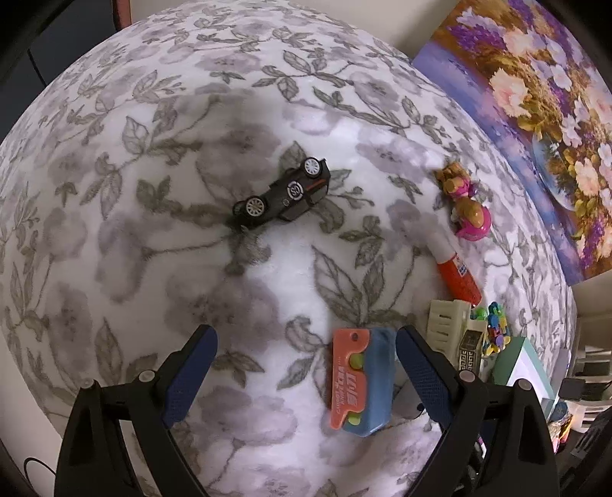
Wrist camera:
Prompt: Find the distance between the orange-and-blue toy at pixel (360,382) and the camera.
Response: 0.119 metres.

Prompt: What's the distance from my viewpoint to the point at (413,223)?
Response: 0.181 metres.

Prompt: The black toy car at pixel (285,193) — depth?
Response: 0.128 metres.

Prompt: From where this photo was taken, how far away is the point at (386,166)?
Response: 0.187 metres.

